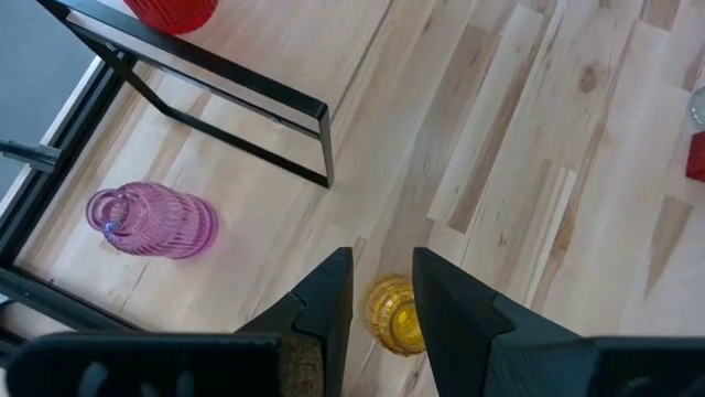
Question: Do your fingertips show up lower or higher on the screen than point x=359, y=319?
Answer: Higher

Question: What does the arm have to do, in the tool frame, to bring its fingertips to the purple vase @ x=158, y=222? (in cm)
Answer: 16.5 cm left, 5.5 cm down and 16.0 cm forward

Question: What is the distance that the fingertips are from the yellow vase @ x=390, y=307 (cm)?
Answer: ~17.0 cm

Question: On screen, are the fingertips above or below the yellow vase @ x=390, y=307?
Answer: Above

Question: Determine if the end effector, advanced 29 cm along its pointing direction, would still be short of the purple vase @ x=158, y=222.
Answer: Nope

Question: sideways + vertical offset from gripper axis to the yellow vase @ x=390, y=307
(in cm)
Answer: 1.6 cm right and 11.0 cm down

